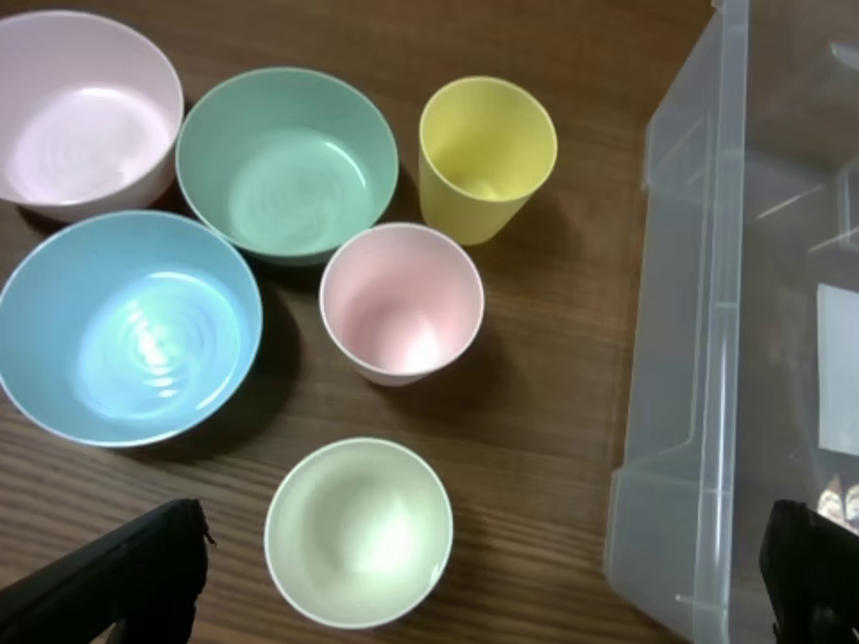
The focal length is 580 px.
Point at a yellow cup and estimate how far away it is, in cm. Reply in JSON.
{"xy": [489, 142], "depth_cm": 36.5}
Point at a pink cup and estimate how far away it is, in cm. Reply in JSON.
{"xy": [401, 287], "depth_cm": 33.9}
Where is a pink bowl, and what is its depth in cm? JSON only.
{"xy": [54, 97], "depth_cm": 34.2}
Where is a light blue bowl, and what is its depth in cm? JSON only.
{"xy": [126, 313], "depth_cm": 31.9}
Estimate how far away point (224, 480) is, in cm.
31.0
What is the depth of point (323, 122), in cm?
36.9
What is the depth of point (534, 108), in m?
0.329
